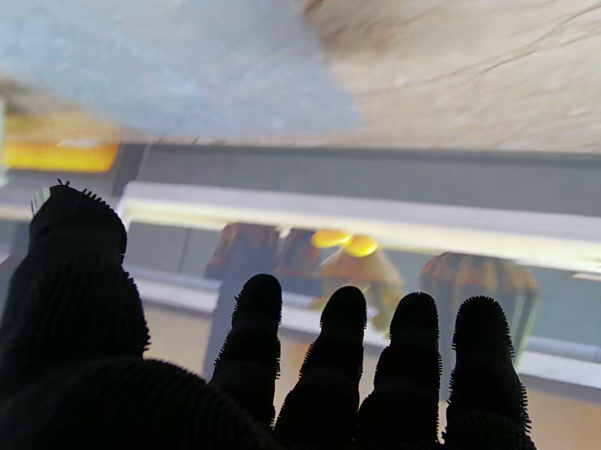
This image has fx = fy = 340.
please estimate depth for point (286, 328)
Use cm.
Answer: Roughly 48.7 centimeters.
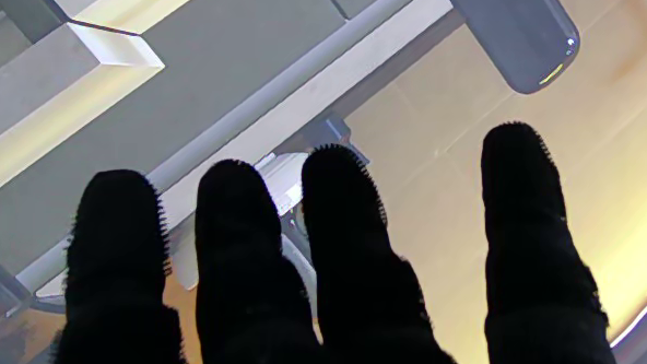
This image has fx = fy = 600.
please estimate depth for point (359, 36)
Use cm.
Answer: Roughly 48.4 centimeters.
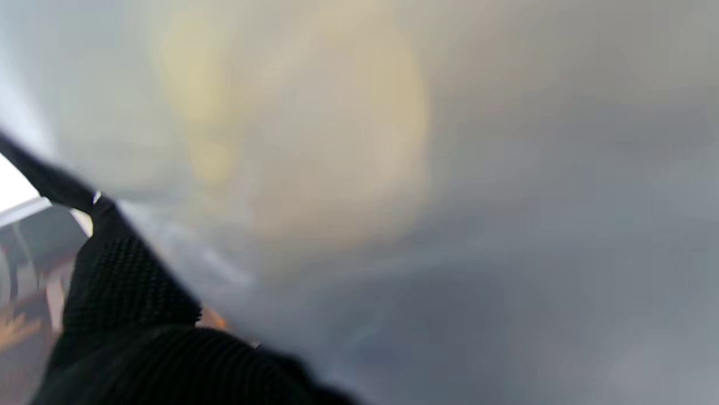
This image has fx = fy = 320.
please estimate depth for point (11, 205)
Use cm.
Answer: Roughly 82.6 centimeters.
